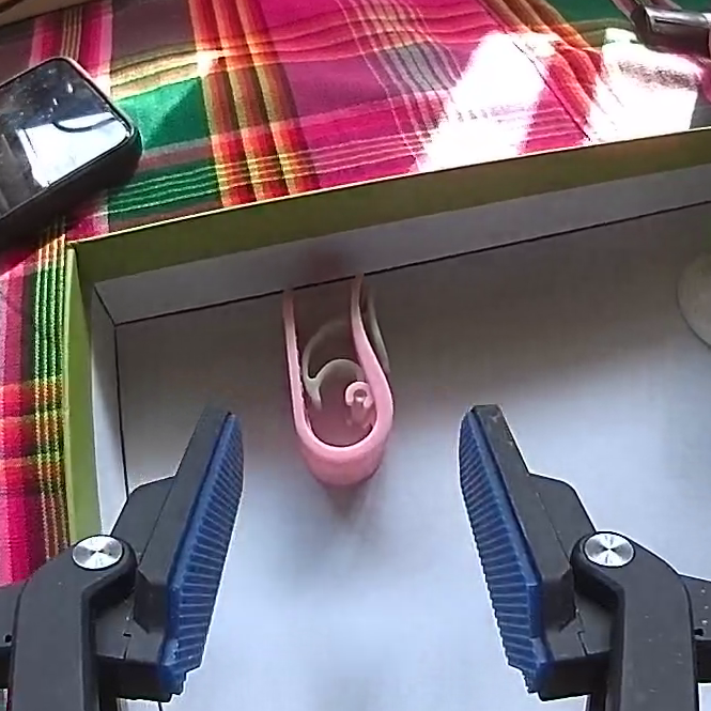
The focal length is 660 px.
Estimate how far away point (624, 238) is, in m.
0.183
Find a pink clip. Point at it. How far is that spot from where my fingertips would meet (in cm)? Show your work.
Where the fingertips would meet: pixel (347, 429), depth ≈ 13.1 cm
Pink clip: pixel (345, 411), depth ≈ 14.0 cm
Ahead = object depth - fingertip depth = 14.0 - 13.1 = 0.9 cm
Right of the fingertips ≈ 0.0 cm
Down from the fingertips ≈ -0.2 cm
Total distance = √(ahead² + right² + down²) = √(0.9² + 0.0² + (-0.2)²) = 0.9 cm
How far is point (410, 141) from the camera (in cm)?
21.0
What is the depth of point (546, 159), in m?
0.158
